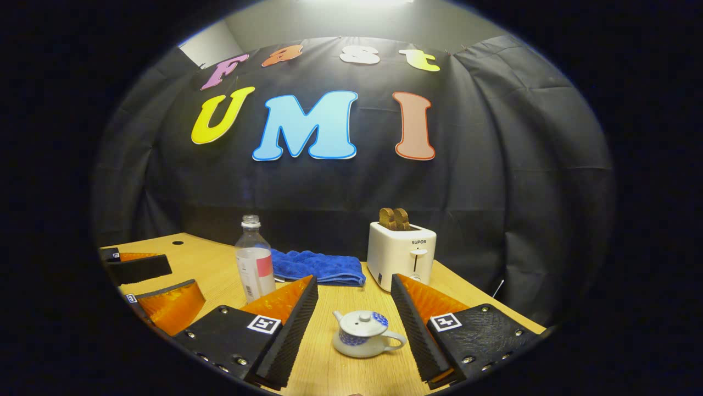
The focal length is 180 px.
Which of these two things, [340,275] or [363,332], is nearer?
[363,332]

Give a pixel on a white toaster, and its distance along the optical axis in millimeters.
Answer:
(401, 256), 323 millimeters

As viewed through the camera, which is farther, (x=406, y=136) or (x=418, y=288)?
(x=406, y=136)

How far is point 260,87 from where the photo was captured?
0.512 metres

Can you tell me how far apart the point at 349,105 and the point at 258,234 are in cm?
54.2

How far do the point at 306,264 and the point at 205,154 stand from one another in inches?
23.84

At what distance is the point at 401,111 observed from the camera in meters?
0.546

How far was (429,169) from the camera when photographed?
1.799 feet

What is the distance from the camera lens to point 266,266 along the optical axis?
21.5cm

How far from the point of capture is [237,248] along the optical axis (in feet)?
0.668

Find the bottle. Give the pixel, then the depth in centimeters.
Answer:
(254, 267), 20.0 centimeters

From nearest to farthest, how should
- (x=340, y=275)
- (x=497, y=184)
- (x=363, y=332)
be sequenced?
(x=363, y=332) < (x=340, y=275) < (x=497, y=184)

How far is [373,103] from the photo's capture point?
53.8cm

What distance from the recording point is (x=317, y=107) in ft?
1.700

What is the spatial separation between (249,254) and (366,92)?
2.209 ft

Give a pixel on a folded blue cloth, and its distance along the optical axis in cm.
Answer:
[316, 267], 39.9 cm

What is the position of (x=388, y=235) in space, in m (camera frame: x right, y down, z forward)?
(0.074, 0.076, 0.344)

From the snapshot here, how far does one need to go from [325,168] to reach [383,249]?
31.5cm

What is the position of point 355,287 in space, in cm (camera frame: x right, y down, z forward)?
(0.9, 22.4, 36.3)

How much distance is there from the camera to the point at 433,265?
19.13 inches

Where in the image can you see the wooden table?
[335, 374]
